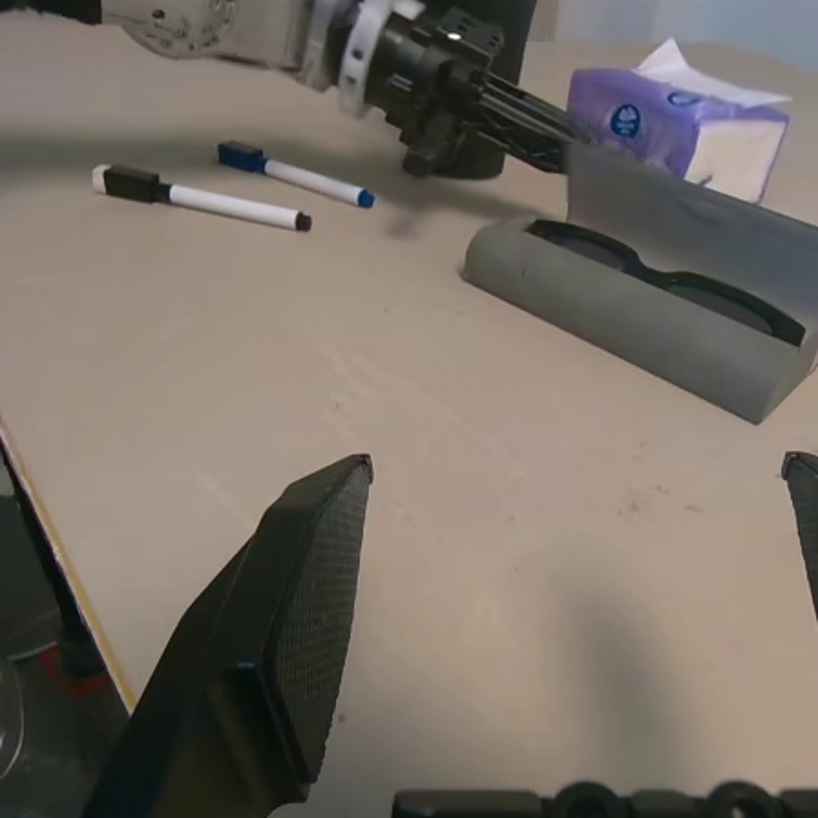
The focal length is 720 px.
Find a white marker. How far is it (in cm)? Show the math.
Pixel: (121, 181)
Edges: (94, 176), (311, 220)
Apparent size = √((311 - 94)² + (220 - 176)²) = 221 px
Real size ≈ 11.3 cm
Depth = focal length × real size / apparent size = 720 × 11.3 / 221 = 36.8 cm
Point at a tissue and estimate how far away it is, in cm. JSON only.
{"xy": [689, 125], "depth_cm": 42.3}
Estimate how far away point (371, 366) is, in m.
0.28
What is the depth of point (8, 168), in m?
0.37
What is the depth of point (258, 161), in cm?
41.6
